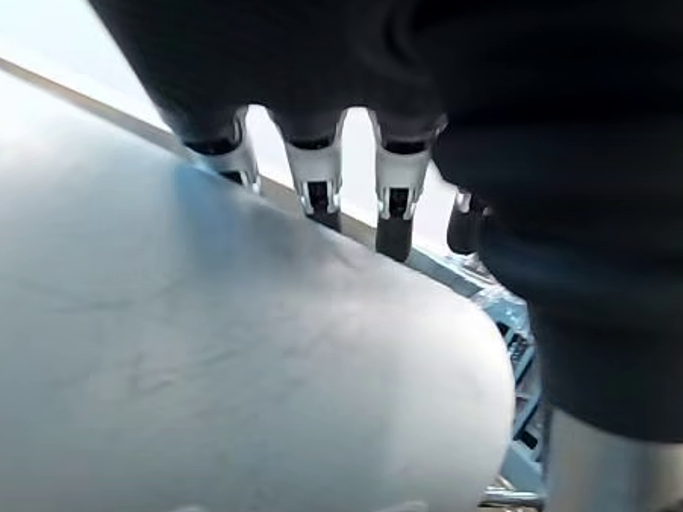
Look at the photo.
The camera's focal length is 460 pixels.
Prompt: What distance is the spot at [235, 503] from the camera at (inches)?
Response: about 2.9 inches

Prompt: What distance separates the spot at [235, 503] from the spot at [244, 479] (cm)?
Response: about 0.5 centimetres

